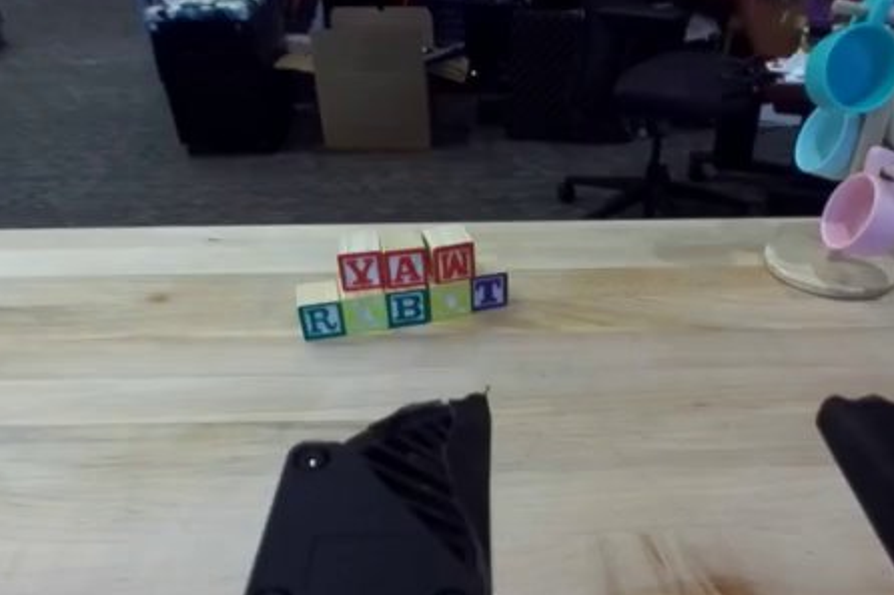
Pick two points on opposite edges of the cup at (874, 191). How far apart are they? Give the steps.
Physical size ≈ 7.5 cm
Edge pixels: (854, 252), (888, 150)
Apparent size = √((888 - 854)² + (252 - 150)²) = 108 px
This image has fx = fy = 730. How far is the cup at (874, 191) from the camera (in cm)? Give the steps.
Distance = focal length × physical size / apparent size = 730 × 7.5 / 108 = 50.7 cm
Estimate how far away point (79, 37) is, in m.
5.024
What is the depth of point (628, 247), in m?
0.622
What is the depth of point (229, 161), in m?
3.208
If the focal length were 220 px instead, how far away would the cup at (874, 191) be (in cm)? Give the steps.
Distance = focal length × physical size / apparent size = 220 × 7.5 / 108 = 15.3 cm
